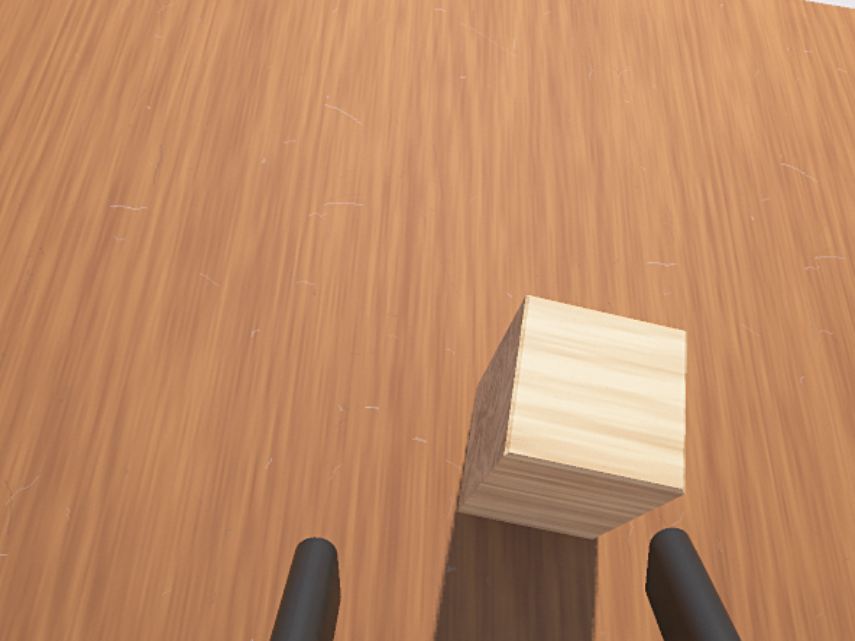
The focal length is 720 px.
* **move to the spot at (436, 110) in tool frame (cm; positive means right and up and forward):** -1.3, 8.0, 22.6
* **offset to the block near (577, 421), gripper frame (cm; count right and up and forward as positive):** 2.6, 1.2, 4.4
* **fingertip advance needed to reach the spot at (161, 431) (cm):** 9.8
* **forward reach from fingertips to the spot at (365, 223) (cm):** 17.4
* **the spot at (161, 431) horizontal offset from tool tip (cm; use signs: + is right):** -11.2
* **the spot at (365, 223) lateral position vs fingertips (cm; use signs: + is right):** -4.4
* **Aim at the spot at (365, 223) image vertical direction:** up
